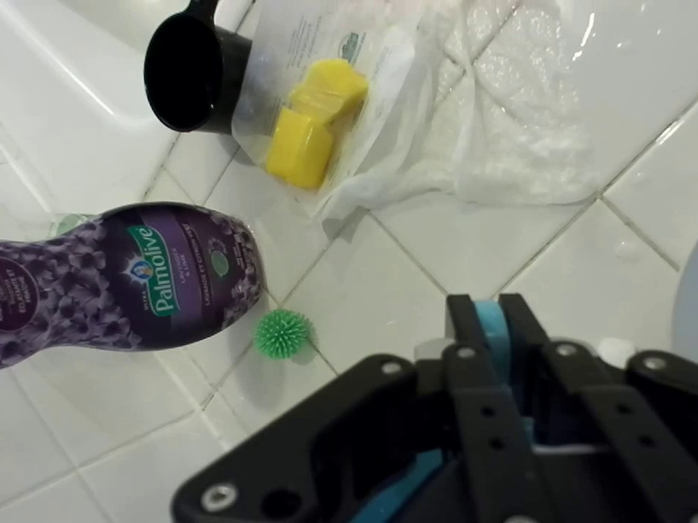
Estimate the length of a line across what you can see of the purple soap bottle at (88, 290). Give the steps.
Real size ≈ 7.2 cm
Edges: (80, 225), (96, 347)
Apparent size = √((96 - 80)² + (347 - 225)²) = 123 px
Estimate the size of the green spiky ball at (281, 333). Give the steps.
Real size ≈ 3.8 cm
Edges: (258, 322), (304, 345)
Apparent size = √((304 - 258)² + (345 - 322)²) = 51 px
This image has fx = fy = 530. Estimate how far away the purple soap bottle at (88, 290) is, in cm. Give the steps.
Distance from the camera = focal length × real size / apparent size = 530 × 7.2 / 123 = 31.0 cm
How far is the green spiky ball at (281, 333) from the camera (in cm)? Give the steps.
Distance from the camera = focal length × real size / apparent size = 530 × 3.8 / 51 = 39.5 cm
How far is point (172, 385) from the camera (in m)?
0.49
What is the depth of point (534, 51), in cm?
31.4
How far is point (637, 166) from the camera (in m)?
0.30
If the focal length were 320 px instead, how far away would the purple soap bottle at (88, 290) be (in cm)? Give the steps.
Distance from the camera = focal length × real size / apparent size = 320 × 7.2 / 123 = 18.7 cm
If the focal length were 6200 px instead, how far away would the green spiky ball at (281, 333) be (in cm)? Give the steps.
Distance from the camera = focal length × real size / apparent size = 6200 × 3.8 / 51 = 462.0 cm
